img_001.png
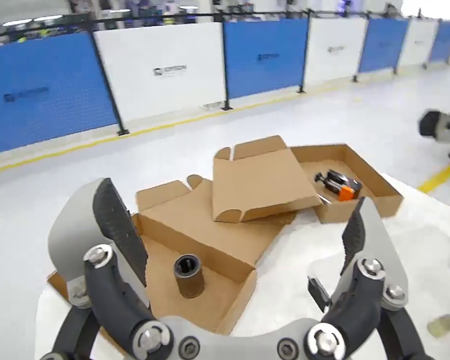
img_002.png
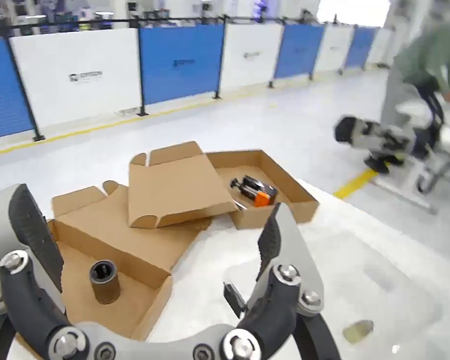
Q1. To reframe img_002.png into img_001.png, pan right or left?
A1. left

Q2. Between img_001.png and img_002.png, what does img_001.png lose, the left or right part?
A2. right

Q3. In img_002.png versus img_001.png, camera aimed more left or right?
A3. right

